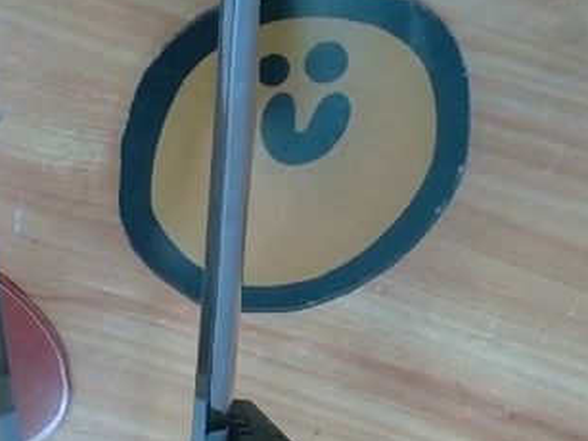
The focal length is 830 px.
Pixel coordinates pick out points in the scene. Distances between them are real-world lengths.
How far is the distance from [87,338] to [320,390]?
2.82 inches

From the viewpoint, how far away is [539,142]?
0.216 m

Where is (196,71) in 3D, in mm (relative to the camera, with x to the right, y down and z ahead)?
(-24, -35, 197)

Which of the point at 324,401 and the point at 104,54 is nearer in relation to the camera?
the point at 104,54

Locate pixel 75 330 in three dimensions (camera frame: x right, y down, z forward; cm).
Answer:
(-6.3, 3.2, 23.0)

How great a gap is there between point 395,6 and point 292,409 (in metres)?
0.121

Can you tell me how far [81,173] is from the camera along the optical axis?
20.6cm

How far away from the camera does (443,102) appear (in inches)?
8.14

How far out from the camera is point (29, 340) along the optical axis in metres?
0.229

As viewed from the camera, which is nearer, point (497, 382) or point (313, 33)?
point (313, 33)

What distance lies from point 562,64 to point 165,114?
0.092 m

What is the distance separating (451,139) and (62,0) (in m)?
0.098

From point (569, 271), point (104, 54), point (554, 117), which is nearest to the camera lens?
point (104, 54)

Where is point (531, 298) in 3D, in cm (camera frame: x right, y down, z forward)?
(6.3, 2.2, 23.9)

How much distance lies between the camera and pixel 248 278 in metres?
0.226

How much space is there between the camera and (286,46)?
0.643 ft

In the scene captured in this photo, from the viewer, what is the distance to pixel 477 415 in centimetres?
25.9

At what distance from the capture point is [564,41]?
0.204m

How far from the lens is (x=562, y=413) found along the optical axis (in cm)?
26.1

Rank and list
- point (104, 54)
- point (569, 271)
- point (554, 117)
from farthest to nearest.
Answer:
point (569, 271) > point (554, 117) > point (104, 54)

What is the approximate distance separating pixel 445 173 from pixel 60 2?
102 millimetres

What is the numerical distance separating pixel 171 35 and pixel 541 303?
0.410ft

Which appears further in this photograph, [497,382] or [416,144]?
[497,382]
